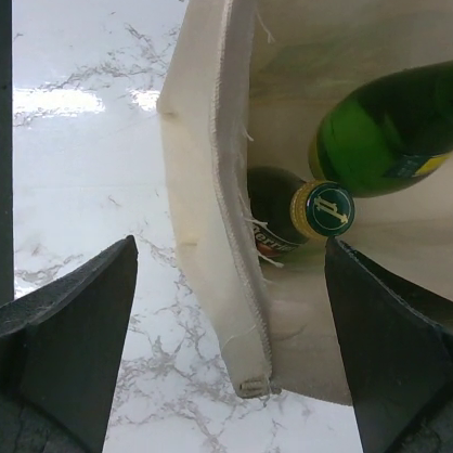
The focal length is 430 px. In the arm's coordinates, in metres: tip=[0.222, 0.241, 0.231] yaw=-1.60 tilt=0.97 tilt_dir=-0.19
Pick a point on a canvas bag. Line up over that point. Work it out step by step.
Canvas bag: pixel (298, 17)
Where the gripper would land: (175, 242)
Error right in the picture ≈ 0.041 m
Error up in the picture ≈ 0.107 m
Picture right, in the arm's axes = (cos(yaw), sin(yaw)) = (cos(-1.60), sin(-1.60)) = (-0.029, -1.000)
Picture up, in the arm's axes = (-sin(yaw), cos(yaw)) = (1.000, -0.029)
Move = error right × picture right + error up × picture up = 0.041 × (-0.029, -1.000) + 0.107 × (1.000, -0.029) = (0.106, -0.044) m
Target = tip + move = (0.222, 0.241) + (0.106, -0.044) = (0.328, 0.197) m
Distance to move = √(0.106² + (-0.044)²) = 0.115 m
Lined up before the move (within 0.02 m)? 0.115 ≥ 0.02, so no
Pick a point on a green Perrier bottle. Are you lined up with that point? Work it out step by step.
Green Perrier bottle: pixel (395, 129)
Where the gripper would land: (175, 242)
Error right in the picture ≈ 0.090 m
Error up in the picture ≈ 0.057 m
Picture right, in the arm's axes = (cos(yaw), sin(yaw)) = (cos(-1.60), sin(-1.60)) = (-0.029, -1.000)
Picture up, in the arm's axes = (-sin(yaw), cos(yaw)) = (1.000, -0.029)
Move = error right × picture right + error up × picture up = 0.090 × (-0.029, -1.000) + 0.057 × (1.000, -0.029) = (0.054, -0.092) m
Target = tip + move = (0.222, 0.241) + (0.054, -0.092) = (0.276, 0.149) m
Distance to move = √(0.054² + (-0.092)²) = 0.107 m
Lined up (within 0.02 m)? 0.107 ≥ 0.02, so no
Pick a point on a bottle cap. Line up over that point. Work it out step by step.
Bottle cap: pixel (322, 209)
Where the gripper would land: (175, 242)
Error right in the picture ≈ 0.049 m
Error up in the picture ≈ 0.017 m
Picture right, in the arm's axes = (cos(yaw), sin(yaw)) = (cos(-1.60), sin(-1.60)) = (-0.029, -1.000)
Picture up, in the arm's axes = (-sin(yaw), cos(yaw)) = (1.000, -0.029)
Move = error right × picture right + error up × picture up = 0.049 × (-0.029, -1.000) + 0.017 × (1.000, -0.029) = (0.016, -0.049) m
Target = tip + move = (0.222, 0.241) + (0.016, -0.049) = (0.238, 0.192) m
Distance to move = √(0.016² + (-0.049)²) = 0.052 m
Lined up before the move (within 0.02 m)? 0.052 ≥ 0.02, so no
